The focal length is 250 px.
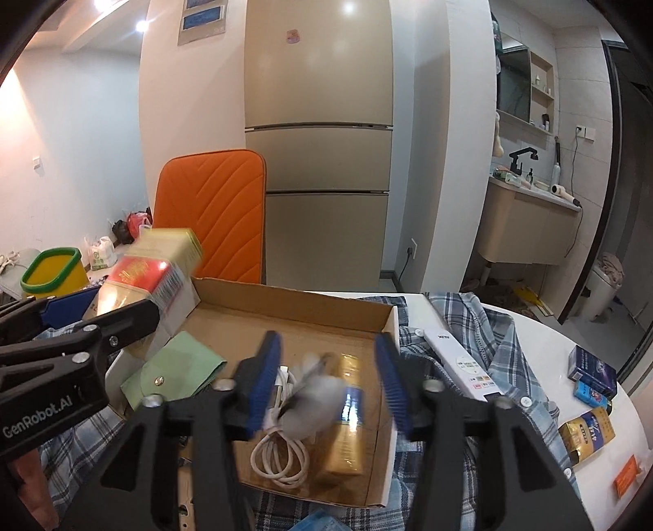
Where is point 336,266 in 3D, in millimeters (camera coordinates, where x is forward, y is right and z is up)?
(1054, 47, 30)

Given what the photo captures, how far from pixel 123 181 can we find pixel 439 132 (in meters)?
3.277

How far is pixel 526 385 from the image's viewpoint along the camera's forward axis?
0.174 meters

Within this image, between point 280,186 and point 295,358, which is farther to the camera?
point 280,186

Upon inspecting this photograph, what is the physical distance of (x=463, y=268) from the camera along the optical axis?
114.6 centimetres

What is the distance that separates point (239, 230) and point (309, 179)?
19.31 inches

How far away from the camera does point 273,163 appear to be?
82.3 centimetres

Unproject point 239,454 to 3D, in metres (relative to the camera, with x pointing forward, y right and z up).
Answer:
(0.148, -0.066, -0.140)

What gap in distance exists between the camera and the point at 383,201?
902mm

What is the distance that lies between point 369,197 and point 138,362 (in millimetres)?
871

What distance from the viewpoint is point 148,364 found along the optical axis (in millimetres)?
181

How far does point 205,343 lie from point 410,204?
1.336 metres

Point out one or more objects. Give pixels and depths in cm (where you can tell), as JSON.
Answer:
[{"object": "white remote", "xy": [461, 364], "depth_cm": 20.0}, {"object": "gold carton", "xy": [347, 429], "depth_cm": 12.4}, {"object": "coiled white cable", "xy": [282, 454]}]

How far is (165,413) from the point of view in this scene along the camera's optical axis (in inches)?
2.32

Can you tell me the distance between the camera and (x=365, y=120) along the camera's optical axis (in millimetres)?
741

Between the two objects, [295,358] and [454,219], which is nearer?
[295,358]

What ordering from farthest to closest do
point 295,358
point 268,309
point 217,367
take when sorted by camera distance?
point 268,309 → point 295,358 → point 217,367

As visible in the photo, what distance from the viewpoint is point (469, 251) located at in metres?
1.090
